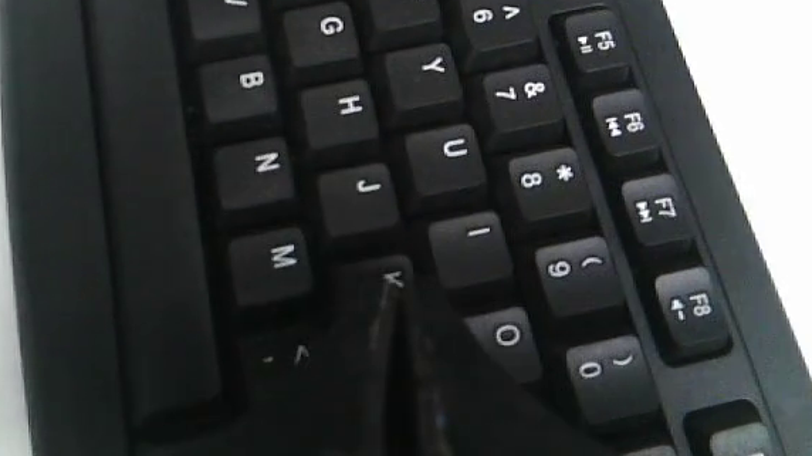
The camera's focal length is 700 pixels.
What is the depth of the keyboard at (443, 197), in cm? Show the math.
Actual size ≈ 14.5 cm
Edges: (10, 197), (736, 197)
Size in pixels = 736 − 10 = 726 px
Distance = focal length × actual size / size in pixels = 700 × 14.5 / 726 = 14.0 cm
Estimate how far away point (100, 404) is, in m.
0.126
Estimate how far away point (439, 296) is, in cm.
10.8
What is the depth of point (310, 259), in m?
0.133
